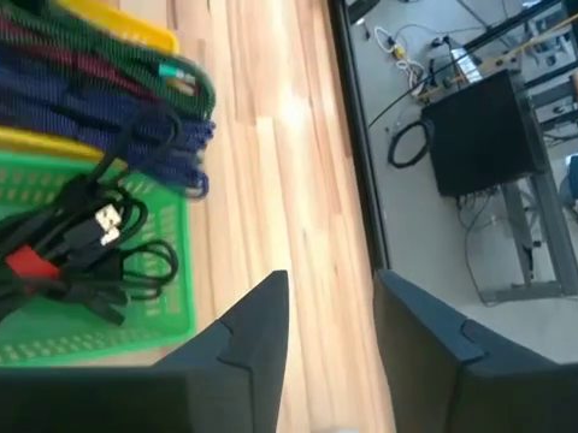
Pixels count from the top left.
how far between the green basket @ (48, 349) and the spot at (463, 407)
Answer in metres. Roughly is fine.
0.23

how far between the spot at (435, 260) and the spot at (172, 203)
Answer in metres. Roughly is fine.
2.11

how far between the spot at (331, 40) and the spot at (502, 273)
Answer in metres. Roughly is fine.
2.69

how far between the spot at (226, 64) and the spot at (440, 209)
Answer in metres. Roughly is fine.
2.17

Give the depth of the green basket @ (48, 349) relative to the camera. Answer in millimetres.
217

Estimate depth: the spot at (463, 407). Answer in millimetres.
61

